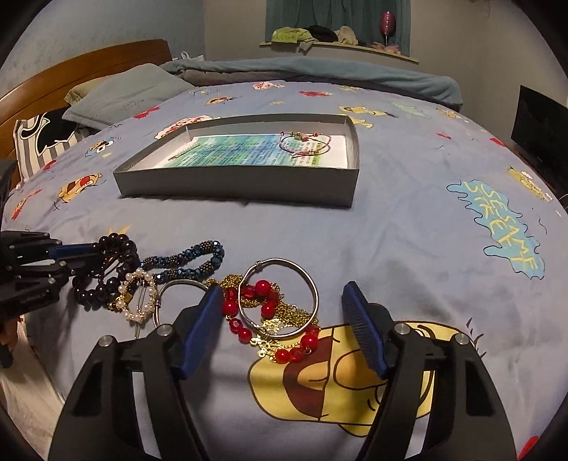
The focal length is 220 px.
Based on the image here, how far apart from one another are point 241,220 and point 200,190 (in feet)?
0.20

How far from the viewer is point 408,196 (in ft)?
0.62

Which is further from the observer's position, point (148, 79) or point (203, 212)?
point (148, 79)

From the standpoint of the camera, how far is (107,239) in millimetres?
165

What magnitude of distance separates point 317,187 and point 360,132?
24.2cm

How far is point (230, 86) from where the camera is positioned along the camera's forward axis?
88.6 centimetres

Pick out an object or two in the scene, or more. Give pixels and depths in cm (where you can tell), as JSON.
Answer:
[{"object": "folded blanket", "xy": [320, 75], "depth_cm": 91.8}, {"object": "pearl hair clip", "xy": [137, 296], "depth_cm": 13.2}, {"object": "wooden headboard", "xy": [82, 67]}, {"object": "pink cord bracelet", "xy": [305, 144]}, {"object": "silver bangle", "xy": [311, 286]}, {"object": "blue-green printed sheet", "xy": [249, 151], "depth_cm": 28.8}]

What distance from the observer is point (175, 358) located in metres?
0.06

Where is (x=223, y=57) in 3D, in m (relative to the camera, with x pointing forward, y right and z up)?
(1.793, -0.649, 1.947)

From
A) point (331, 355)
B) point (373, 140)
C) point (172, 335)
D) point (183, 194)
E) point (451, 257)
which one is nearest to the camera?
point (172, 335)

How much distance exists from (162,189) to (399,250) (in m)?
0.23

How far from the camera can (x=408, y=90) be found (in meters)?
0.80

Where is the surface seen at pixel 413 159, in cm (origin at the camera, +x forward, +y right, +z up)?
(26.2, 19.2, 10.6)

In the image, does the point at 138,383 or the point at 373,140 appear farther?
the point at 373,140

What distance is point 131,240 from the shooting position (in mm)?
161

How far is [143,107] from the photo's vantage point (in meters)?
0.68

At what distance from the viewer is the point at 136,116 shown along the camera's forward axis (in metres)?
0.60

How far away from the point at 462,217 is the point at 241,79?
123.6cm
